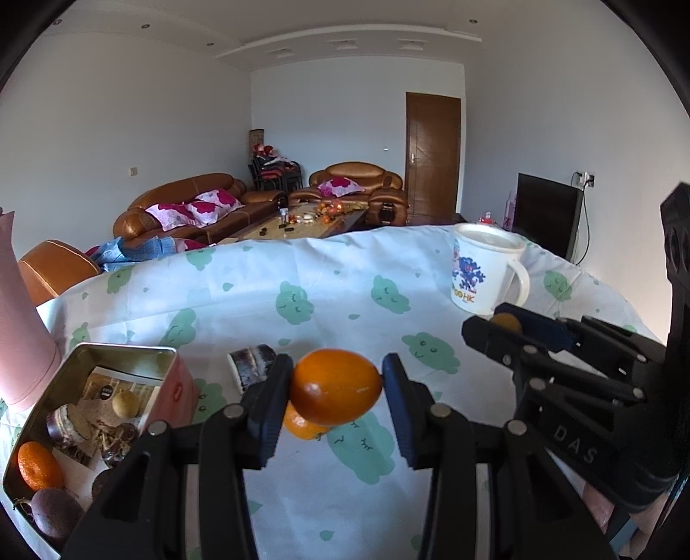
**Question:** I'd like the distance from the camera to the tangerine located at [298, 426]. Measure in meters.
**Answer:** about 0.158 meters

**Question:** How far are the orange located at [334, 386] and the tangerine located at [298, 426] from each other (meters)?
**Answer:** about 0.081 meters

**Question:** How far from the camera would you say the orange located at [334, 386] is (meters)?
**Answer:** about 0.101 meters

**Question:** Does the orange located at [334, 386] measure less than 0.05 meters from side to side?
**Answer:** yes

